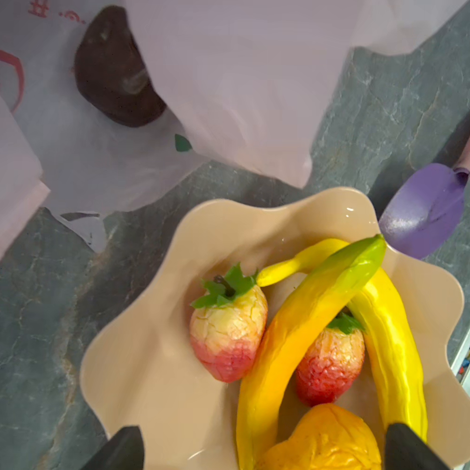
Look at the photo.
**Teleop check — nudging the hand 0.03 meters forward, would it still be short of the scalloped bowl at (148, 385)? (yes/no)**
Yes.

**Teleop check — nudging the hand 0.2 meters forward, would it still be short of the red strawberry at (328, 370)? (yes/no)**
No.

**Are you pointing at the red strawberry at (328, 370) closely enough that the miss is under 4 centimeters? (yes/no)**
No.

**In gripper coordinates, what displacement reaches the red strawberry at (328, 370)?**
50 millimeters to the right, then 67 millimeters down, then 99 millimeters forward.

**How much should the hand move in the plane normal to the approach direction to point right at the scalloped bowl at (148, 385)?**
67 millimeters to the left, then 62 millimeters down.

